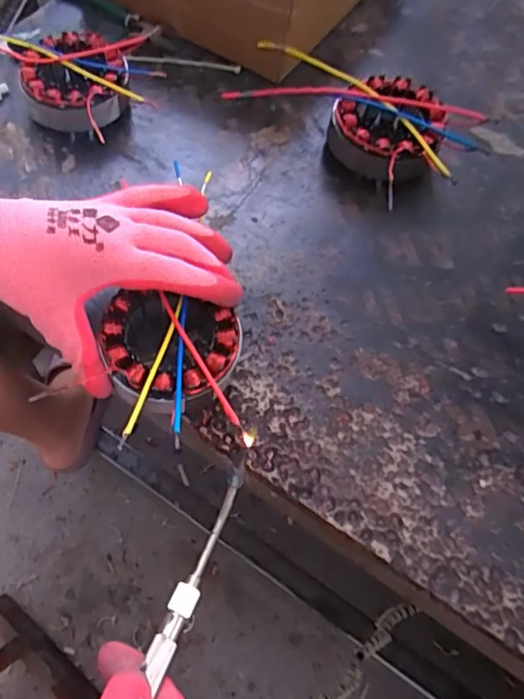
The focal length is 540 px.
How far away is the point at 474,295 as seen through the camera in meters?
0.41

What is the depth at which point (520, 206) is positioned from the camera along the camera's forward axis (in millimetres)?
461

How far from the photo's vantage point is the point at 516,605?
316mm

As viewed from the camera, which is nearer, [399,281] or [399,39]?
[399,281]

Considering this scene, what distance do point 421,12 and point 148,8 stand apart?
272 mm

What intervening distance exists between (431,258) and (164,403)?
236 millimetres

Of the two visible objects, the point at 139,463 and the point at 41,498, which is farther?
the point at 41,498

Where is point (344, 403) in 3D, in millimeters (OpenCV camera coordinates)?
(51, 35, 359)

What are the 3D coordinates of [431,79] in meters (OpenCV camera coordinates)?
(0.149, -0.245, 0.519)

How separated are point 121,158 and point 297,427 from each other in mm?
262

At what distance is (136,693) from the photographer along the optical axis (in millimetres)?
224

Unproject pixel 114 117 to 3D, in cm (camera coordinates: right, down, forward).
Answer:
(-12.4, -19.3, 43.6)

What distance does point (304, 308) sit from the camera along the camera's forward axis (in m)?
0.39

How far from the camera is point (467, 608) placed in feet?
1.02

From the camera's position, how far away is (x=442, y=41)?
54.4 centimetres

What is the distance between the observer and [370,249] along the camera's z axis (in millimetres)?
419

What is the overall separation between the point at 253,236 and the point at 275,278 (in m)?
0.04

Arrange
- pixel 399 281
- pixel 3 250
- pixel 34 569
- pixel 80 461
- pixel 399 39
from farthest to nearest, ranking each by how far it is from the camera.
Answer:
pixel 34 569
pixel 80 461
pixel 399 39
pixel 399 281
pixel 3 250

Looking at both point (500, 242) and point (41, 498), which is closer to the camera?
point (500, 242)

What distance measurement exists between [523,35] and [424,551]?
0.51 metres

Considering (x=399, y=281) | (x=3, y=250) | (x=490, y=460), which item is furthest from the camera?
(x=399, y=281)

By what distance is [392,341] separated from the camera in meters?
0.39

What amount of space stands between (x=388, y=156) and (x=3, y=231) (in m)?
0.28
